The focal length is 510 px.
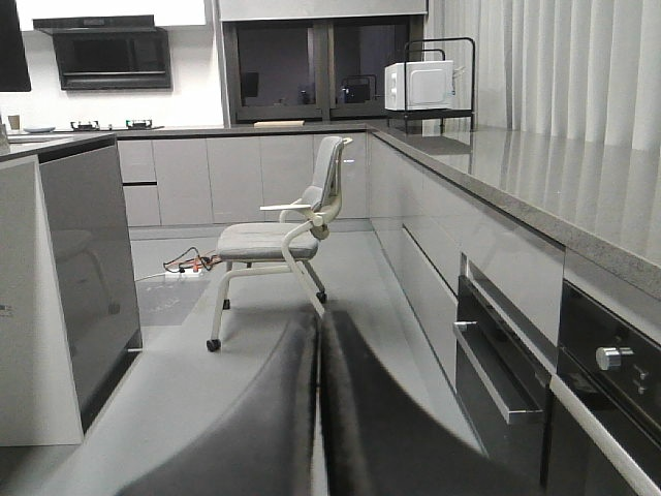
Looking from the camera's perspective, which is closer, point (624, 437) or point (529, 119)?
point (624, 437)

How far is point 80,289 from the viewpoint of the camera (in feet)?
5.498

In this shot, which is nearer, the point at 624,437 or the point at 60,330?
the point at 624,437

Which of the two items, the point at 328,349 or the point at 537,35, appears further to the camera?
the point at 537,35

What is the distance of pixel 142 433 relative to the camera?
165.7cm

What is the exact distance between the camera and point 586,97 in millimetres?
2050

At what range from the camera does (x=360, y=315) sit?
252.4 centimetres

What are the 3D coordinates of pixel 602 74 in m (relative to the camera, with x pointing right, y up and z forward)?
(1.041, 0.547, 1.897)

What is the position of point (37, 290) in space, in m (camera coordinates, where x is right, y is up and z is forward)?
(-0.824, -0.197, 1.507)

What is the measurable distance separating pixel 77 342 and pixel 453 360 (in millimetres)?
1203

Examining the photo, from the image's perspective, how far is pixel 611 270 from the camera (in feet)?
2.305

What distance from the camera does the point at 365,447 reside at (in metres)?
0.067

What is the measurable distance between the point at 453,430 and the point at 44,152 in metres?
1.478

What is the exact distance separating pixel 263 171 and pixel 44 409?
8.287ft

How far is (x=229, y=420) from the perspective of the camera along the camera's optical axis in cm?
7.5

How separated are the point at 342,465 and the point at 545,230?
0.891 meters

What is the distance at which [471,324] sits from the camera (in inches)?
56.07

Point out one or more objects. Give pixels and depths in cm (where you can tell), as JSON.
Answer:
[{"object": "black rack", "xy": [470, 78]}, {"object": "power strip", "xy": [188, 271], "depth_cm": 322.1}, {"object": "white microwave", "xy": [418, 85], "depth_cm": 272.6}, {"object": "built-in oven", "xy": [506, 362], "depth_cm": 116.0}]
